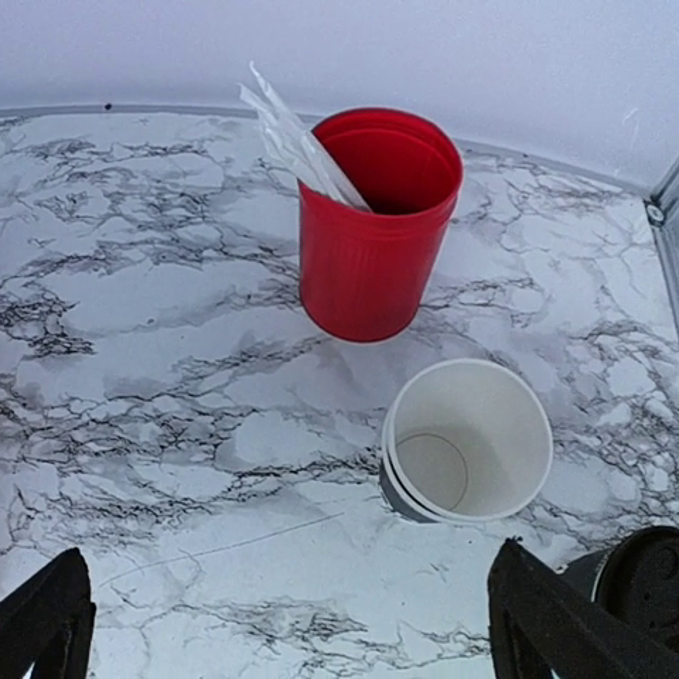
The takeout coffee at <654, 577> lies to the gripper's right.
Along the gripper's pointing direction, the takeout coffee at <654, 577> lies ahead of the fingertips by 51 millimetres.
